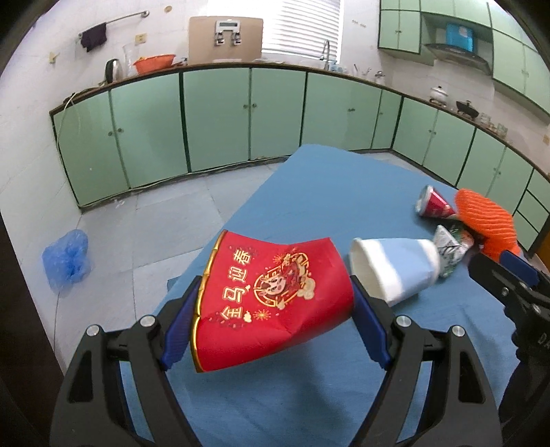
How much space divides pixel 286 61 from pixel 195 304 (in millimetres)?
2073

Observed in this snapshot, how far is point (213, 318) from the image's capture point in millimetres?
89

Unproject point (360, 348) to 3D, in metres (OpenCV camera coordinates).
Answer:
(0.067, 0.098, 0.139)

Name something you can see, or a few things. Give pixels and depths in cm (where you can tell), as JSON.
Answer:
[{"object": "crumpled red cup", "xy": [271, 300], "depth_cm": 9.7}, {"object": "blue mat", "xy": [326, 192], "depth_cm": 32.1}, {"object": "blue plastic bag", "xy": [66, 257]}]

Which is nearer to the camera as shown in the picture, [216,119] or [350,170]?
[350,170]

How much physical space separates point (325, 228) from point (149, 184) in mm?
1358

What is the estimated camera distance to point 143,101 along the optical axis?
87.5 cm

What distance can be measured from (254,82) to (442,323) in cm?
145.3

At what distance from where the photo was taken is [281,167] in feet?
1.256

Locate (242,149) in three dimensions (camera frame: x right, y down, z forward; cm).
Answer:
(-24.3, -53.6, 140.9)

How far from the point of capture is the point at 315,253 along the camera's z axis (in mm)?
104

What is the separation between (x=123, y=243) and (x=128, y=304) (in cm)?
38.3

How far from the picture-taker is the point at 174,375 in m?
0.111

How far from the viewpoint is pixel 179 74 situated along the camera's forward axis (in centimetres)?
88.5

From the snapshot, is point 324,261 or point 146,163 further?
point 146,163

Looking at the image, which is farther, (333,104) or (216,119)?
(333,104)

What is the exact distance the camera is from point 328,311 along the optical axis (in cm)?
8.8

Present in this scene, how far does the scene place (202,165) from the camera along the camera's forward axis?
134.3 centimetres
